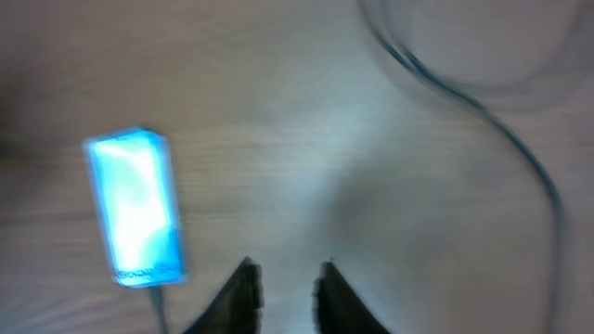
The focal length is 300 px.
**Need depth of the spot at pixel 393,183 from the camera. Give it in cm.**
Approx. 27.9 centimetres

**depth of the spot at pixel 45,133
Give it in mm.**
Approx. 335 millimetres

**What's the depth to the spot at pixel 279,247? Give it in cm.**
Approx. 29.7 centimetres

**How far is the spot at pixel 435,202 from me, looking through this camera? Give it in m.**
Approx. 0.274 metres

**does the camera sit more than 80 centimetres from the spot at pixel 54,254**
No

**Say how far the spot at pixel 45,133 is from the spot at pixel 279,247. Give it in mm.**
Approx. 292 millimetres

